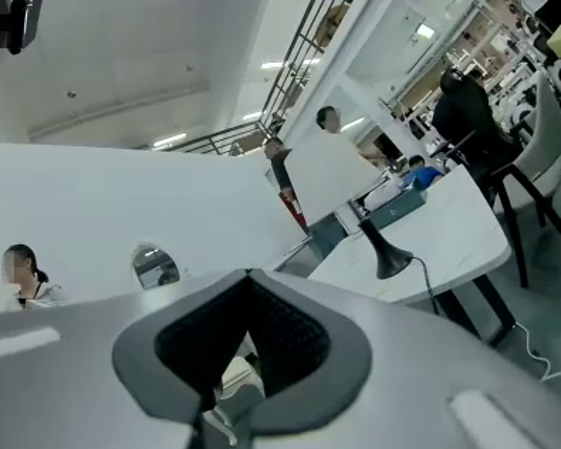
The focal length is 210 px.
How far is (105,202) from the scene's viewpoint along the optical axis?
185.4cm

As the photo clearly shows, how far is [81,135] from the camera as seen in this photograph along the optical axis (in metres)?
4.161

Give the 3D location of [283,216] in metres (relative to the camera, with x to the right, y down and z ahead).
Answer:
(0.037, -0.097, 2.801)

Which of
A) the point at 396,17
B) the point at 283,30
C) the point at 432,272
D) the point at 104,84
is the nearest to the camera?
the point at 432,272

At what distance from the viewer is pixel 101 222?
1797mm

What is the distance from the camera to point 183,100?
5351mm

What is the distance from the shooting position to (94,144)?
186.60 inches

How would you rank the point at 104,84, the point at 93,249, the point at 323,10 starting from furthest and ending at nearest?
the point at 104,84 > the point at 323,10 > the point at 93,249

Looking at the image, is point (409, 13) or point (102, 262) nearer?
point (102, 262)

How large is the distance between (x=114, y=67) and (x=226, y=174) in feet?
13.931

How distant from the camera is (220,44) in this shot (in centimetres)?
396.5

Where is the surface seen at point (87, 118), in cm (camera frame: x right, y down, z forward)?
(-505.6, -247.1, 383.4)

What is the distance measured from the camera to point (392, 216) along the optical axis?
2.613ft

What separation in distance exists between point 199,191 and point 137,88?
14.663 ft

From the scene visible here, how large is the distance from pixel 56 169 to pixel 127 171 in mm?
861

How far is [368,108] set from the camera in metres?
2.759

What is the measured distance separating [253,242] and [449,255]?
2243mm

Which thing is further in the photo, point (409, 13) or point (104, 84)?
point (104, 84)

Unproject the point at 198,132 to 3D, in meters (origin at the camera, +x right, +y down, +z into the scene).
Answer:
(-3.094, -3.348, 7.148)

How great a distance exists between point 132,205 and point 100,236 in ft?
1.537

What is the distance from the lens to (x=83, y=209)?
1717 mm

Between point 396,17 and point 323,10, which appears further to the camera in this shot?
point 323,10

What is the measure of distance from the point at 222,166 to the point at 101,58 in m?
4.168
